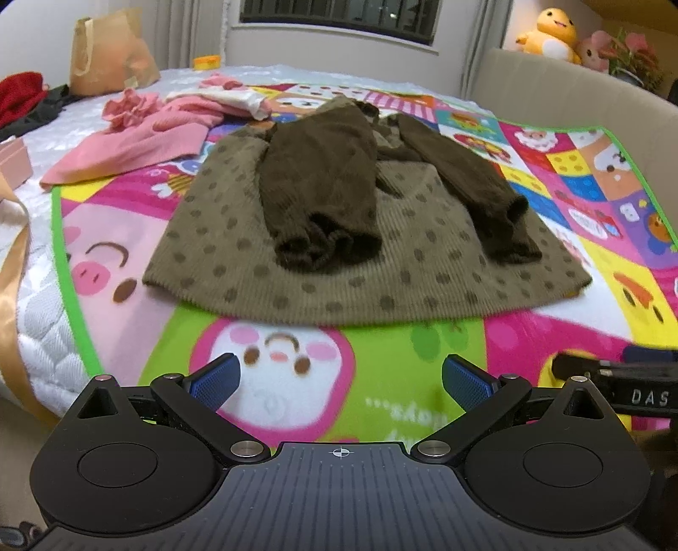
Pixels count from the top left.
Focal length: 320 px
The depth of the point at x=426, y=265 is twenty-two centimetres.
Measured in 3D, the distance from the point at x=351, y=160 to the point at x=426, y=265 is twelve centimetres.
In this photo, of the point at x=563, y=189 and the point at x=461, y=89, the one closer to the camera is the point at x=563, y=189.
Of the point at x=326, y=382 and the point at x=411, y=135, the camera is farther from the point at x=411, y=135.
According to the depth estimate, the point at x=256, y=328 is eighteen centimetres from the camera.
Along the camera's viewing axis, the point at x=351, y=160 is twenty-seven centimetres out.
